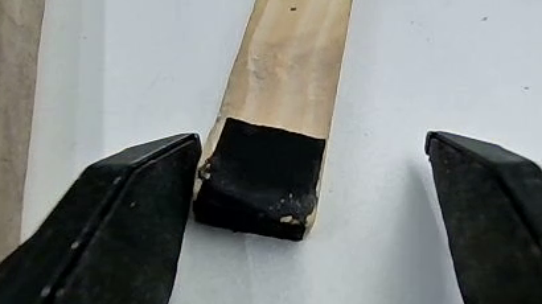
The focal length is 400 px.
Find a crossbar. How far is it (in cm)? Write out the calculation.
Pixel: (295, 31)
Opposite edges: (244, 35), (343, 53)
Size in the image = sqrt((343 - 244)**2 + (53 - 35)**2) = 101 px
Physical size ~ 2.7 cm
Depth = focal length * physical size / size in the image = 400 * 2.7 / 101 = 10.7 cm
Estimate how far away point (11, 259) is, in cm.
5.6
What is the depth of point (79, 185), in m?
0.067
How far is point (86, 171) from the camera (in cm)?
7.0
